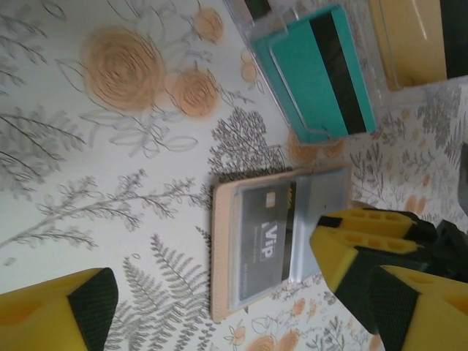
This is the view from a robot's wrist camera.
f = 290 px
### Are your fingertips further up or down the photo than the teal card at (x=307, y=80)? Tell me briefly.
The fingertips are further down in the photo.

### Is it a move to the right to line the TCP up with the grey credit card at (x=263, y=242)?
Yep.

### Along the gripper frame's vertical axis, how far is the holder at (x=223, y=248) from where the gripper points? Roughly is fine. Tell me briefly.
It's 0.06 m down.

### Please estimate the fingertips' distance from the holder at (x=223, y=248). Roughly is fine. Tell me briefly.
0.10 m.

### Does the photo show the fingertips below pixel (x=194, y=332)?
Nope.

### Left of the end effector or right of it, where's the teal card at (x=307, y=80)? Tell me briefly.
Hmm, right.

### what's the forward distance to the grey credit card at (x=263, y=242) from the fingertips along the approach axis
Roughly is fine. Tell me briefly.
0.10 m more.

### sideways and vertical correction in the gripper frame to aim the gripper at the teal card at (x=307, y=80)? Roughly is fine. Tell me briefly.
You'd move 0.04 m right and 0.05 m up.

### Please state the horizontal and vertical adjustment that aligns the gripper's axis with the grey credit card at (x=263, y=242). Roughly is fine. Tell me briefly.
It's 0.02 m right and 0.07 m down.

